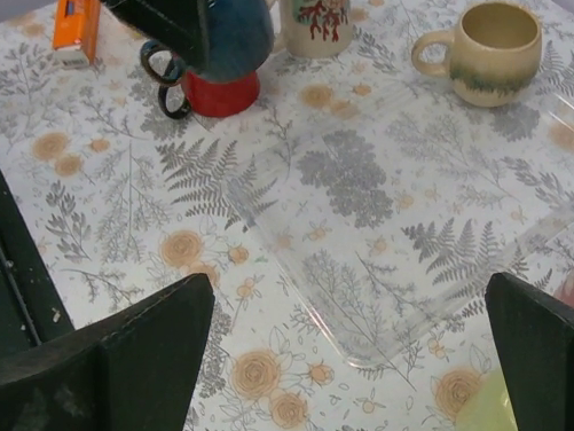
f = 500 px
Tell me how far into the scene the spot at <225, 189> sits, measured from the camera. Use a full sentence.
=> Along the camera's viewing axis, the spot at <225, 189> is 529 millimetres out.
Need depth of the spot at <206, 77> from the camera. Use a full sentence.
=> The z-distance from the camera to the spot at <206, 77> is 398 millimetres.
Does the spot at <55, 306> lie farther from the camera than the spot at <451, 8>?
=> no
Compute the depth of the spot at <108, 249> in camera coordinates. Use a full sentence.
=> Looking through the camera, the spot at <108, 249> is about 506 millimetres away.
